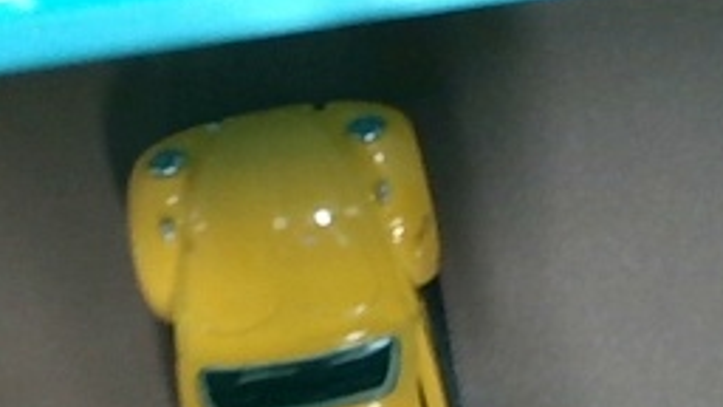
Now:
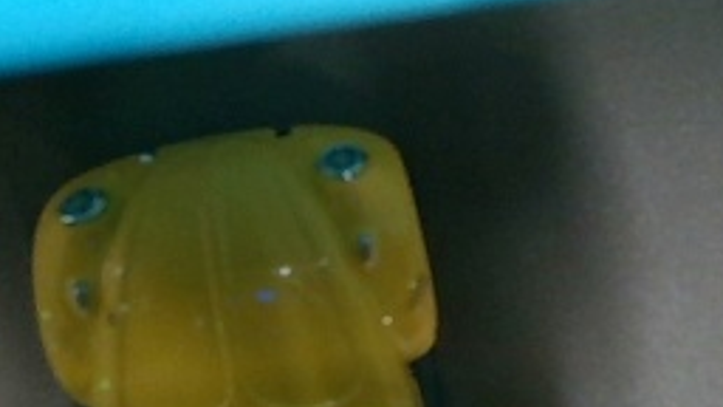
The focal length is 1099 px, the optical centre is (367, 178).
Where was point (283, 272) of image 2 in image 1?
[320, 215]
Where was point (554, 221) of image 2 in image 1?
[535, 178]
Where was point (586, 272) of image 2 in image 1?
[560, 219]
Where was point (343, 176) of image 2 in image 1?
[365, 139]
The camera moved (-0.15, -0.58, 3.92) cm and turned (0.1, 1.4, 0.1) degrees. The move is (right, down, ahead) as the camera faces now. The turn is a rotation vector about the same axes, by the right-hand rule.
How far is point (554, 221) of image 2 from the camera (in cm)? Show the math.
In image 1: (535, 178)
Lens distortion: small
With the camera's turn undone = (535, 178) rotated by (-0.1, -1.4, -0.1) degrees = (508, 180)
Disparity in x = 508 - 554 = -46 px
Pixels from centre = 508 - 367 = 141 px
Depth = (focal length × move right - pixels from centre × move ahead) / disparity = (1099 × (-0.15) - 141 × 3.92) / (-46) = (-164.85 - 552.72) / (-46) = -717.57 / (-46) = 15.6 cm
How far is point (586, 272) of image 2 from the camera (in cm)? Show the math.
In image 1: (560, 219)
Lens distortion: small
With the camera's turn undone = (560, 219) rotated by (-0.1, -1.4, -0.1) degrees = (533, 220)
Disparity in x = 533 - 586 = -53 px
Pixels from centre = 533 - 367 = 166 px
Depth = (focal length × move right - pixels from centre × move ahead) / disparity = (1099 × (-0.15) - 166 × 3.92) / (-53) = (-164.85 - 650.72) / (-53) = -815.57 / (-53) = 15.4 cm
